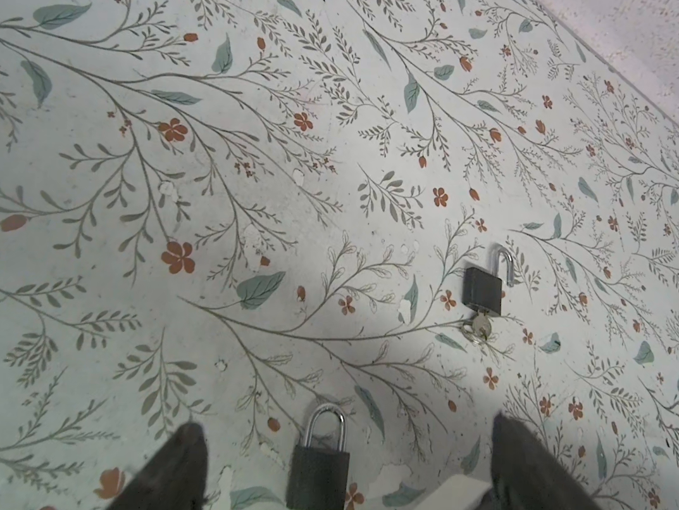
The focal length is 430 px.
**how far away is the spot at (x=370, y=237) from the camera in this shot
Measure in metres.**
0.310 metres from the camera.

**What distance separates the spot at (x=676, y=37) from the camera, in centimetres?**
Roughly 52.6 centimetres from the viewpoint.

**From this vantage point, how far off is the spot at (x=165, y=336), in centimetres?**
Close to 24.0 centimetres.

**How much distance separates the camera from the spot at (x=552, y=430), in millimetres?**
Roughly 345 millimetres from the viewpoint.

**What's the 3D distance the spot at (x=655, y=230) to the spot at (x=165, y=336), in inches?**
The distance is about 20.8 inches.

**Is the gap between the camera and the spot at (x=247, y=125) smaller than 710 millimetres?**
Yep.

